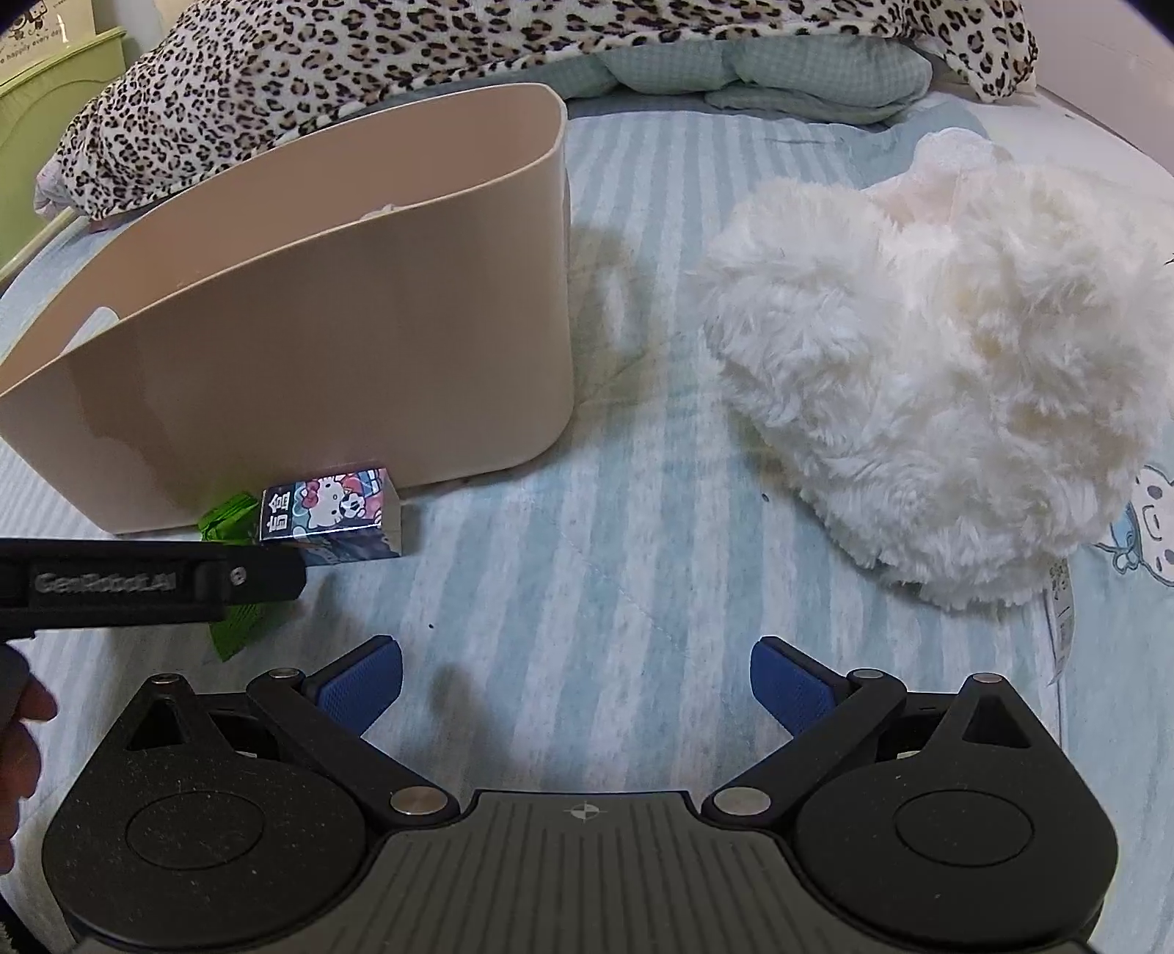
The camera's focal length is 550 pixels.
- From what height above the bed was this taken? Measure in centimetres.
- The camera is at 16.5 centimetres.
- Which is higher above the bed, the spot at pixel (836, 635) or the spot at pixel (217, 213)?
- The spot at pixel (217, 213) is higher.
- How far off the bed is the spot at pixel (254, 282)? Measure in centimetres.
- It's 10.9 centimetres up.
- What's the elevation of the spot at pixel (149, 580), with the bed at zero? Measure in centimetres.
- It's 7.7 centimetres up.
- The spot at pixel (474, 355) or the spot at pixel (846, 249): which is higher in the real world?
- The spot at pixel (846, 249) is higher.
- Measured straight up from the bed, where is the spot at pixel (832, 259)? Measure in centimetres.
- Its height is 9.0 centimetres.
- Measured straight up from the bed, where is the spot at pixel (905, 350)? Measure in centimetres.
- It's 7.6 centimetres up.
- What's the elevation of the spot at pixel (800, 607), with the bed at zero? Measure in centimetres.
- It's 0.0 centimetres up.
